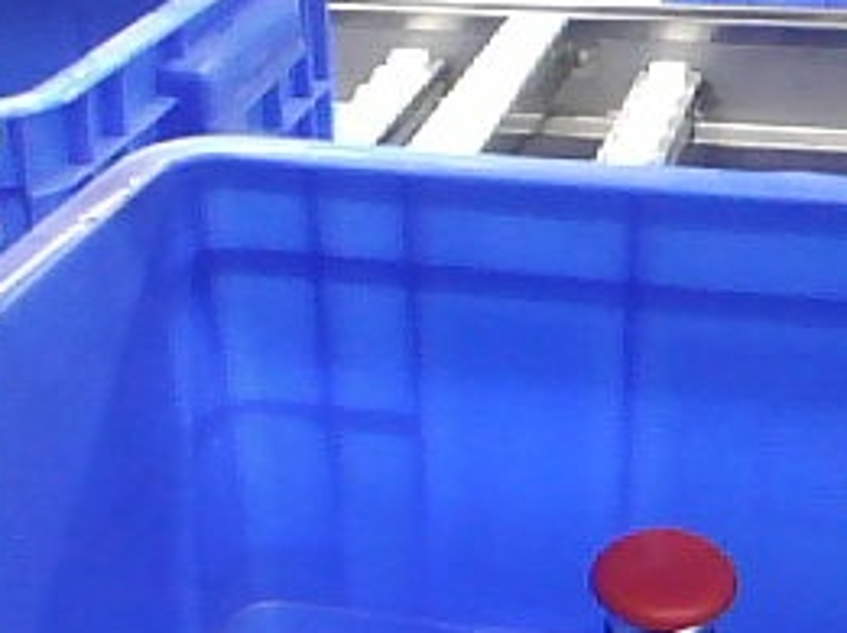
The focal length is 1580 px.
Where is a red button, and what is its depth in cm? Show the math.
Location: (663, 579)
Edge pixels: (592, 579), (735, 579)
Apparent size = 735 − 592 = 143 px
Real size ≈ 3.6 cm
Distance from the camera = focal length × real size / apparent size = 1580 × 3.6 / 143 = 39.8 cm
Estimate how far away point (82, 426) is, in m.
0.406
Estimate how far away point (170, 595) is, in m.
0.471
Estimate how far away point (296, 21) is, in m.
0.653
